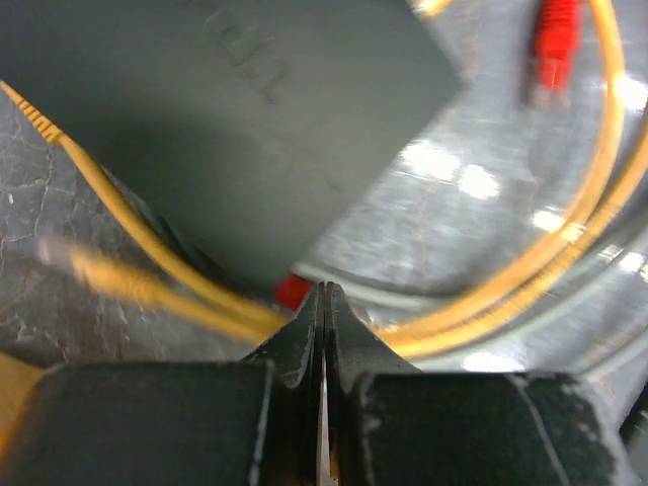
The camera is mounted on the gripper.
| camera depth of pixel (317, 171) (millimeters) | 122 |
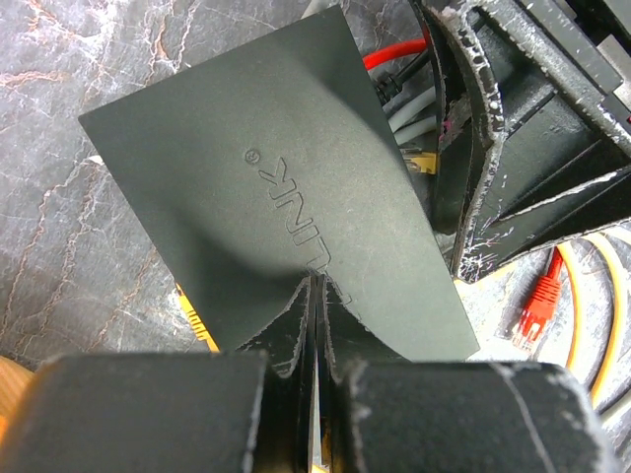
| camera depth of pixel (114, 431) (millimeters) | 30 |
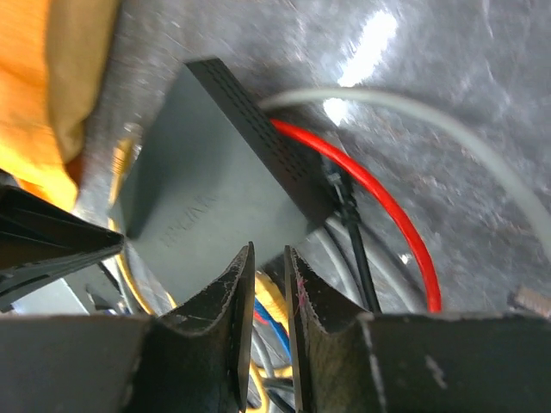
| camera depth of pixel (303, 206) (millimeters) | 156 |
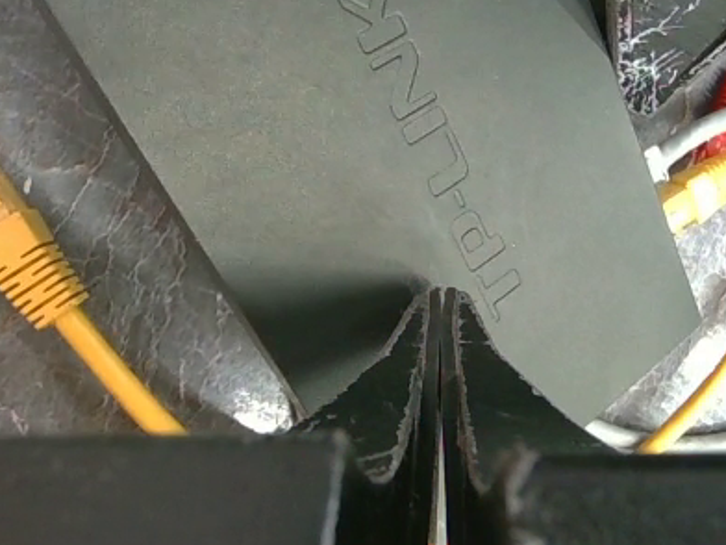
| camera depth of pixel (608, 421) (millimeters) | 222 |
